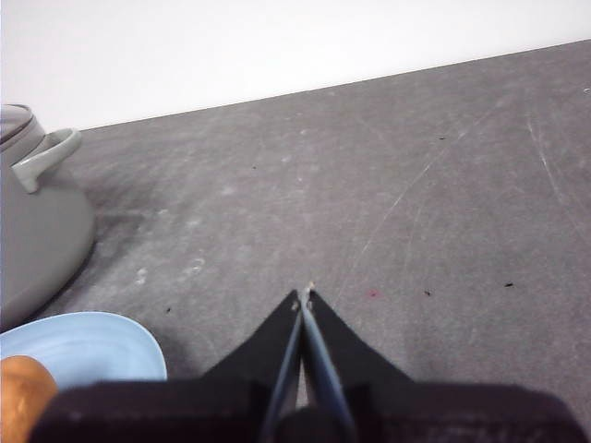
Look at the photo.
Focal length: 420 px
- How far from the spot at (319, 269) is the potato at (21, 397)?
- About 0.203 meters
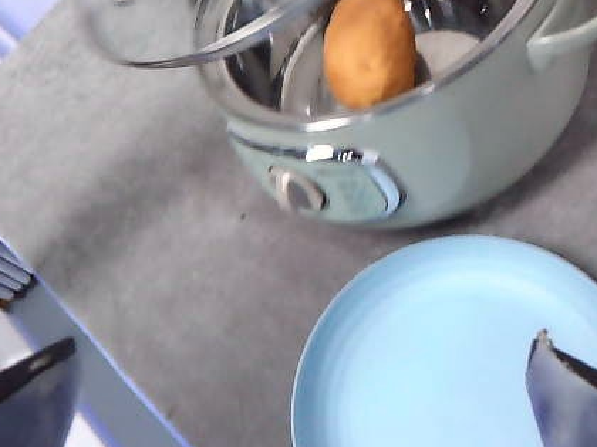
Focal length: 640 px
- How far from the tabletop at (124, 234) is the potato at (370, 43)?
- About 0.287 meters
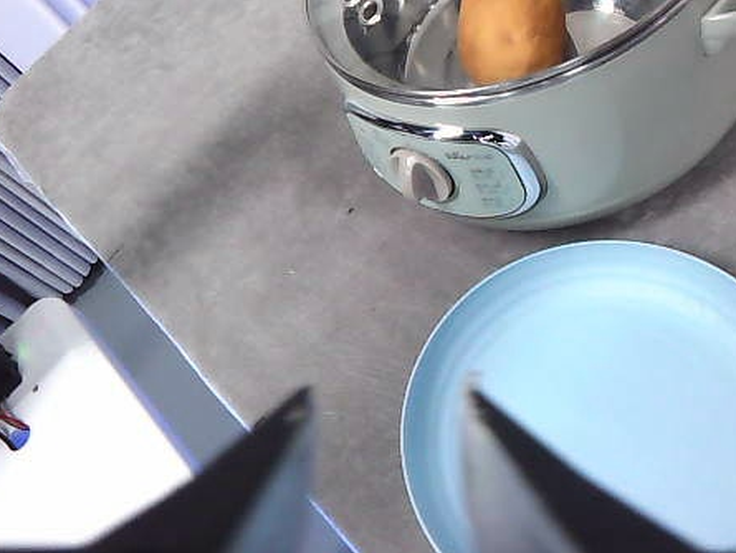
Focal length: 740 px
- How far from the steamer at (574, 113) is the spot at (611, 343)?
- About 0.127 meters
